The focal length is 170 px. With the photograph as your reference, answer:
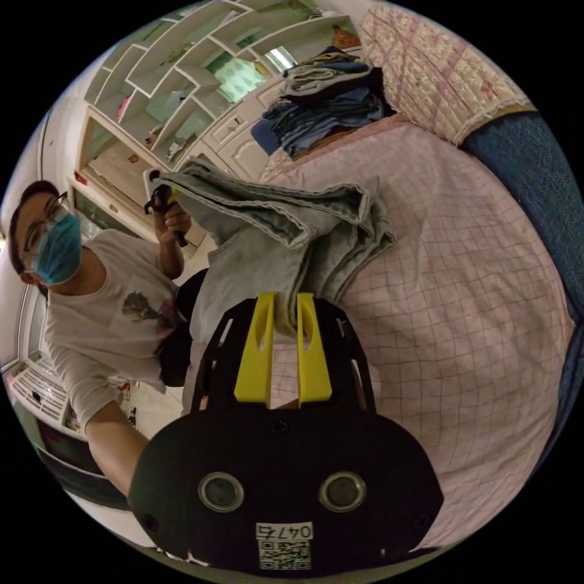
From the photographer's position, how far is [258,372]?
0.07m

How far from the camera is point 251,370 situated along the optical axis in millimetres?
68

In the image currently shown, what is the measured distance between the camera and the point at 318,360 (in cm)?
7.3

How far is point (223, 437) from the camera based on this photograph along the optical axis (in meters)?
0.04

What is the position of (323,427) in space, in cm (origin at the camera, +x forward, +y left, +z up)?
(4.5, -0.9, -4.1)

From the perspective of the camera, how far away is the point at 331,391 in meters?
0.06

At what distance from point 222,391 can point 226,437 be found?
21mm

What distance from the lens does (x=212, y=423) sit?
1.74 inches

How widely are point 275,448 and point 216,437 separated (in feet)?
0.06

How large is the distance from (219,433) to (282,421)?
0.069ft

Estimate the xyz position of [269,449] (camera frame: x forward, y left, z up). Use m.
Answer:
(0.039, 0.007, -0.046)

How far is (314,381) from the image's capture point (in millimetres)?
65

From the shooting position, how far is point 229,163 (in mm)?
1477

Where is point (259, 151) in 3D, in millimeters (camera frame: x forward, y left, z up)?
(1356, 351, 1467)

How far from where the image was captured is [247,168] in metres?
1.55
